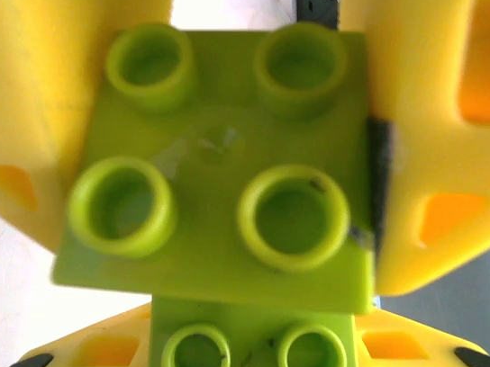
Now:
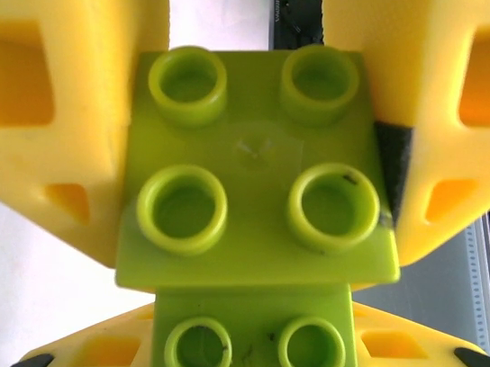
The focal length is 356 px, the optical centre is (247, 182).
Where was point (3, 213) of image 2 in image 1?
hidden
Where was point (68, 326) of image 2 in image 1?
hidden
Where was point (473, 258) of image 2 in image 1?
out of view
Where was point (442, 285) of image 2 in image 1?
[478, 310]
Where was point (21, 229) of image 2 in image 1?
hidden
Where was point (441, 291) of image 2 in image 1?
[478, 316]
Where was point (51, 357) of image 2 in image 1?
on the gripper
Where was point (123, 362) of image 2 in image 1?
on the gripper
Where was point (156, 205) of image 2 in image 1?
moved
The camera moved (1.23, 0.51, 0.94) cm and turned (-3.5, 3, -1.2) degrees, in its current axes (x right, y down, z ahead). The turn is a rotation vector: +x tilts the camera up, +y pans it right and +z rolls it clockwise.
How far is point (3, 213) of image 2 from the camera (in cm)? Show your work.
Same point in image 1: hidden, so can't triangulate
Estimated depth ≈ 22.9 cm
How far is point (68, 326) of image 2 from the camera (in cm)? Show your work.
Same point in image 1: hidden, so can't triangulate
Estimated depth ≈ 24.0 cm
